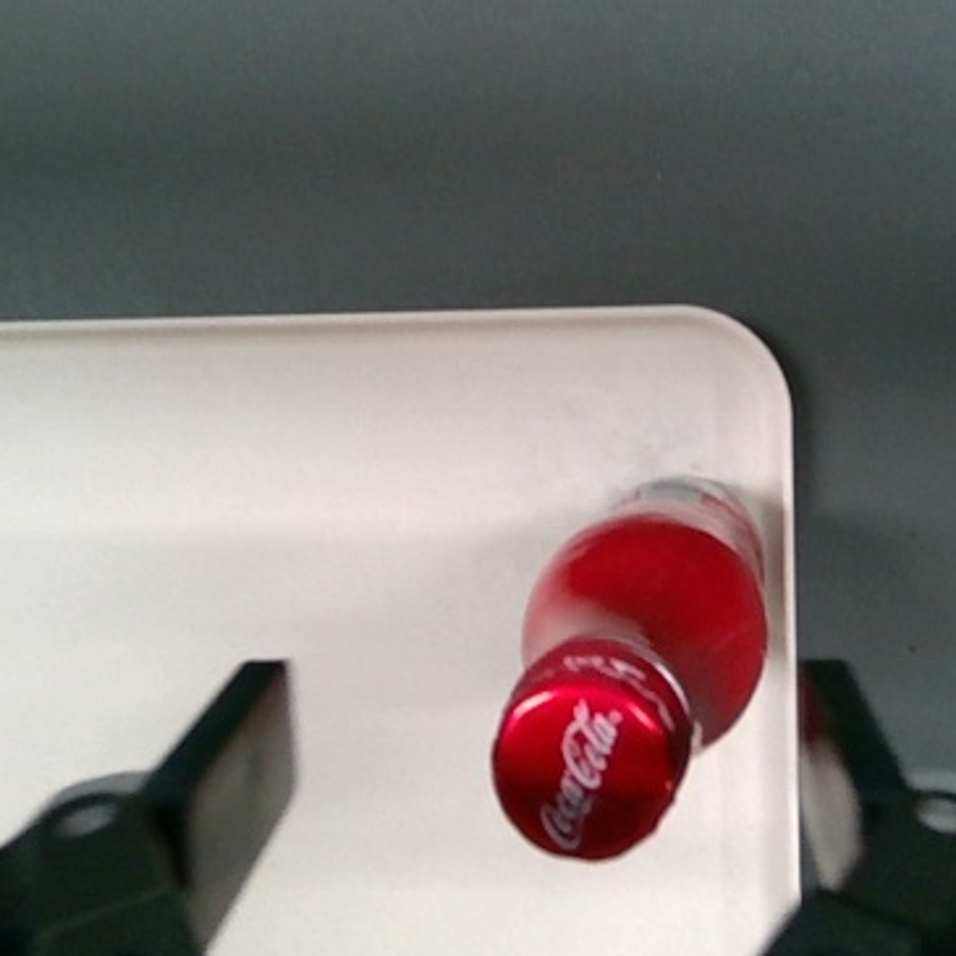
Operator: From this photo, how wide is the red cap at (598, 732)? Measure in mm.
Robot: 27 mm.
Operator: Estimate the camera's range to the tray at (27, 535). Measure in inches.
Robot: 13.7 in.
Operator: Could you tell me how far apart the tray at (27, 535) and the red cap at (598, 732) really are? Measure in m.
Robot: 0.281 m.
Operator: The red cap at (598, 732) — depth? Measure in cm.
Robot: 14.9 cm.
